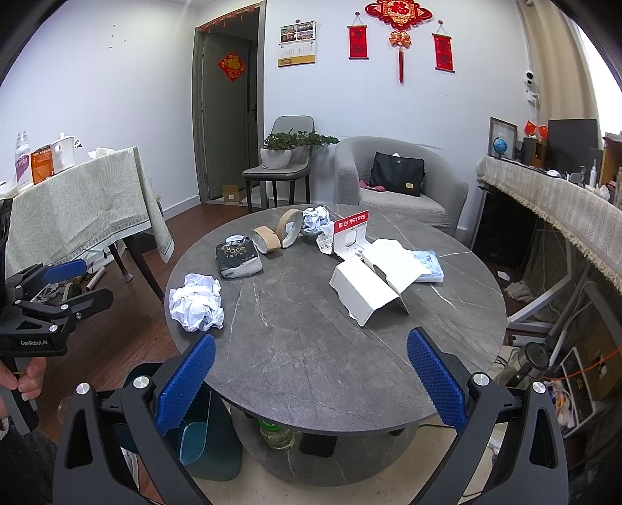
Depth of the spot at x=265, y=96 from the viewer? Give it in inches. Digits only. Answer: 63.4
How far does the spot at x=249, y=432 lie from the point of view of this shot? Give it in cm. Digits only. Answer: 42.6
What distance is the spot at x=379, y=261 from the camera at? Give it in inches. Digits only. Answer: 9.6
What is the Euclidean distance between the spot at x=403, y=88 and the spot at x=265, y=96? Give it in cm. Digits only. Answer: 109.6
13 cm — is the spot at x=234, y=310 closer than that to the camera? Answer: no
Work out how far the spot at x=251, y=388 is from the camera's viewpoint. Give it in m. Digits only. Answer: 0.162
